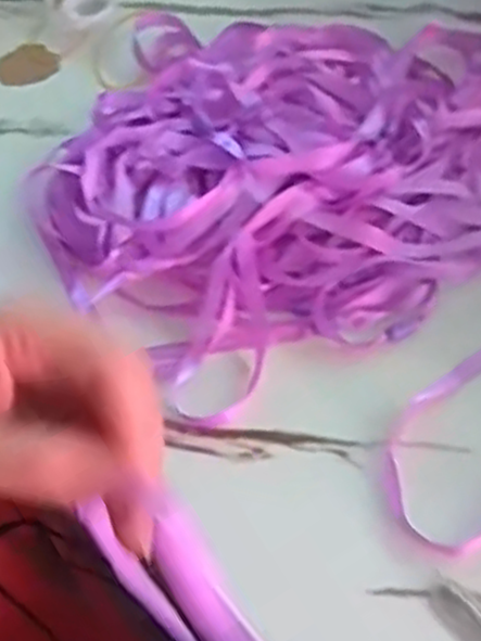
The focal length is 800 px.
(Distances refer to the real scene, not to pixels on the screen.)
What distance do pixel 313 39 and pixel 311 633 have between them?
36.5 cm

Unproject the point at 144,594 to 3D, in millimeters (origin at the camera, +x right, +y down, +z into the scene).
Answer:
(-33, 95, 263)

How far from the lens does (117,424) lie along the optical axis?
230 mm

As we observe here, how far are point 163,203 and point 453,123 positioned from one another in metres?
0.175

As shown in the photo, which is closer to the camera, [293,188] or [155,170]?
[293,188]

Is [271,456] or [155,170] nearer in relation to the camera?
[271,456]

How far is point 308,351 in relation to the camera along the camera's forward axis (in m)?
0.414

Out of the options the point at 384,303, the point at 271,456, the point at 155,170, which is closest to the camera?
the point at 271,456

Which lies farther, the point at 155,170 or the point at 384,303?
the point at 155,170

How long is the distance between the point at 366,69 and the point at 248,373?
22.3 cm

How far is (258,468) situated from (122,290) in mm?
125

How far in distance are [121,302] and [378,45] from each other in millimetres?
239

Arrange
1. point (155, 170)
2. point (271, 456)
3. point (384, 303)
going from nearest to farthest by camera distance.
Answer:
point (271, 456) < point (384, 303) < point (155, 170)

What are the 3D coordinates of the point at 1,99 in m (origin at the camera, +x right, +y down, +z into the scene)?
(-0.151, -0.134, 0.557)

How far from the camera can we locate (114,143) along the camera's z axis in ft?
1.602

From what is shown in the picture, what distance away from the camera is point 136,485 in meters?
0.233

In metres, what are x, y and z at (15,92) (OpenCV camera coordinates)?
(-0.143, -0.139, 0.561)

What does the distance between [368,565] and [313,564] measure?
25 millimetres

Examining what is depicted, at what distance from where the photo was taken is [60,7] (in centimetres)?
60.4

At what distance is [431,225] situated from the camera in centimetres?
44.5

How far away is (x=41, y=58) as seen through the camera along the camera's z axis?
0.578 meters

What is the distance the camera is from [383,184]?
444 mm

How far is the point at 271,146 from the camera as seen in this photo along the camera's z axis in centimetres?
45.1
